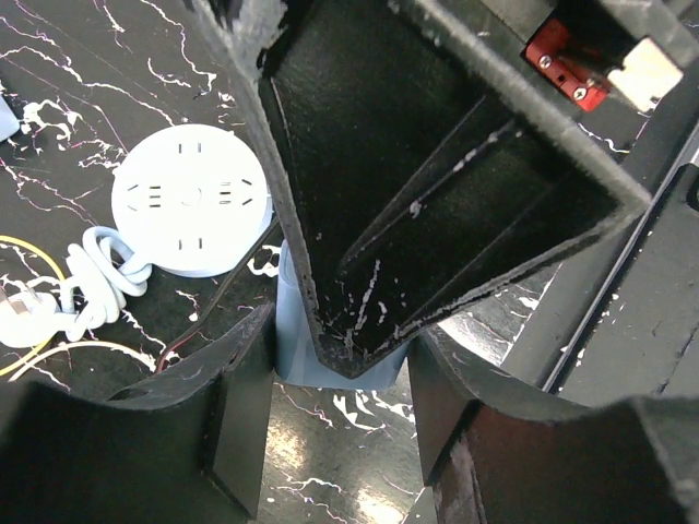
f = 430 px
- depth to pixel [235, 442]: 9 cm
- nearer to lens (pixel [391, 235] / pixel [184, 227]): pixel [391, 235]
- more distant of pixel [99, 330] / pixel [567, 164]: pixel [99, 330]
- viewer distance to pixel [309, 284]: 10 cm
- distance pixel [184, 227] to pixel [309, 284]: 20 cm
